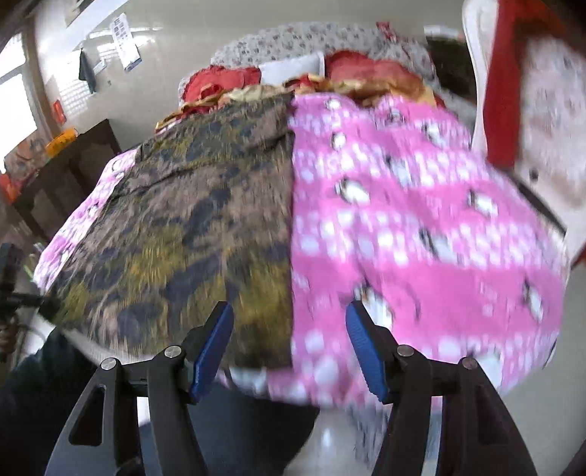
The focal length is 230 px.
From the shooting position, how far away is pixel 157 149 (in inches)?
18.03

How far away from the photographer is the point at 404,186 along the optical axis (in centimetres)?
25.8

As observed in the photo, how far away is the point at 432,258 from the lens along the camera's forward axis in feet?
0.613

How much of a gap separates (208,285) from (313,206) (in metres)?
0.140

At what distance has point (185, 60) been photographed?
41.32 inches

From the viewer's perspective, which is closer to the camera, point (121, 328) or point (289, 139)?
point (121, 328)

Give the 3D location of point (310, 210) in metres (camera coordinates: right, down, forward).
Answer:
(0.019, -0.030, 0.253)

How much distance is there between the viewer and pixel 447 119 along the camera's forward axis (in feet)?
1.320

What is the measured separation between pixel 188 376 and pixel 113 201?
1.626 ft

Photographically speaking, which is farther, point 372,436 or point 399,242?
point 399,242

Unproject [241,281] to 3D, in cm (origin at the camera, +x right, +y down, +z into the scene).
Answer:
(-4.1, 3.4, 18.0)

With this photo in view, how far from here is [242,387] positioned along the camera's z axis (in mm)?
148

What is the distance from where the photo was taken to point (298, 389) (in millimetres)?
139

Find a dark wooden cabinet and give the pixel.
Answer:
[63, 173]

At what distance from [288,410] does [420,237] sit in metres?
0.192

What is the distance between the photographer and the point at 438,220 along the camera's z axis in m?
0.223

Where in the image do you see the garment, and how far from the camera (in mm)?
(184, 226), 258 mm

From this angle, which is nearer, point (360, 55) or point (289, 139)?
point (289, 139)

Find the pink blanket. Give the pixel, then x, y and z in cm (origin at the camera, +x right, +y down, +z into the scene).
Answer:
(404, 238), at (10.6, -0.1, 20.5)

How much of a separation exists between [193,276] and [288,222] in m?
0.102
